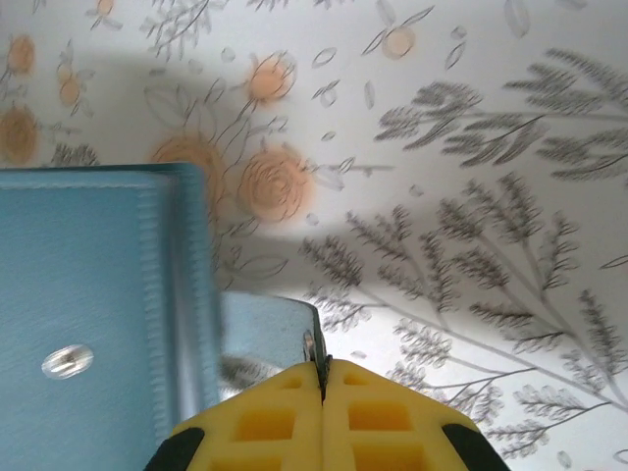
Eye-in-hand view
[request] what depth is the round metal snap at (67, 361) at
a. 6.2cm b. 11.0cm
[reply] b. 11.0cm
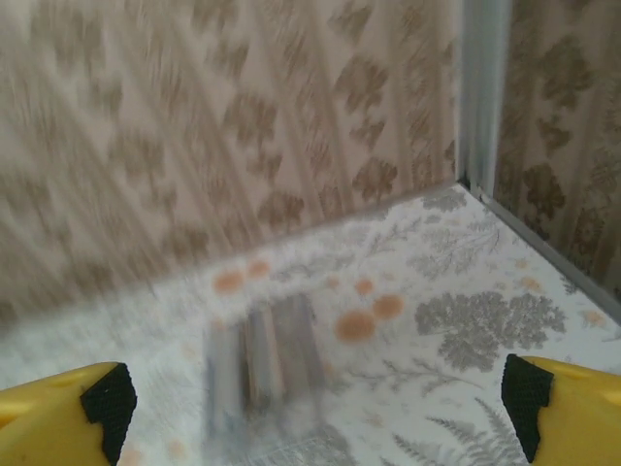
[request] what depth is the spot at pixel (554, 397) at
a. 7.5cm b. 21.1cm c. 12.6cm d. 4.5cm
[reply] a. 7.5cm
